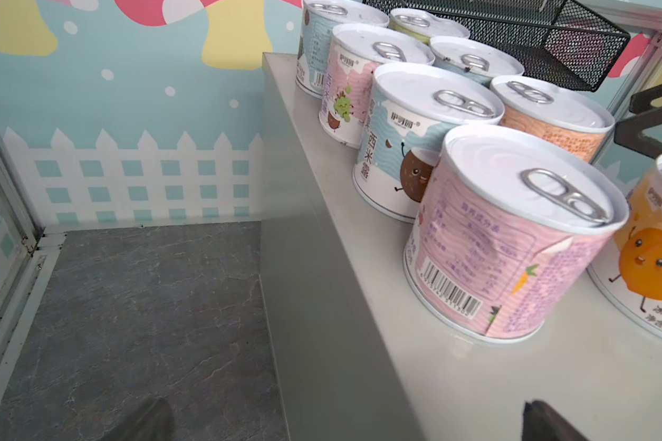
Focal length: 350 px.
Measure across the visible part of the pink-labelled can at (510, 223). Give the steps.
Real size ≈ 9.4 cm
Edge pixels: (453, 326), (554, 145)
Size in the image = √((554 − 453)² + (326 − 145)²) = 207 px
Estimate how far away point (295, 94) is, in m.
0.31
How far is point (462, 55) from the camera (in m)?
0.27
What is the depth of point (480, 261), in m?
0.14
